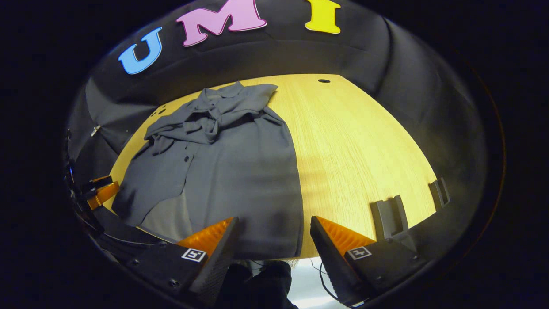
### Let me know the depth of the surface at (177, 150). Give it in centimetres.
30.2 cm

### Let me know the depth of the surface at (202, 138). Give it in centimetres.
29.9 cm

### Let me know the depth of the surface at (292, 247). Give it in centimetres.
14.6 cm

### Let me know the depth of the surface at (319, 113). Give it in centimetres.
33.9 cm

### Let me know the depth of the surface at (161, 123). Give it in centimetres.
31.5 cm

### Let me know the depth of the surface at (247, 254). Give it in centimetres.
14.2 cm

